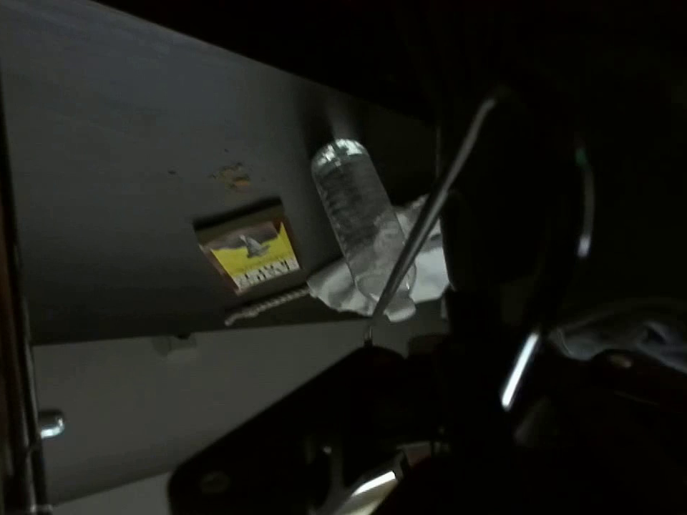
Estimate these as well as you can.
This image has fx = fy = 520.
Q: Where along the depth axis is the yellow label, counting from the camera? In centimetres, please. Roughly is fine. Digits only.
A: 67
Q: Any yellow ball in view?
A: No.
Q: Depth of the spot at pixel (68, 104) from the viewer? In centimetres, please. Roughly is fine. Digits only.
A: 39
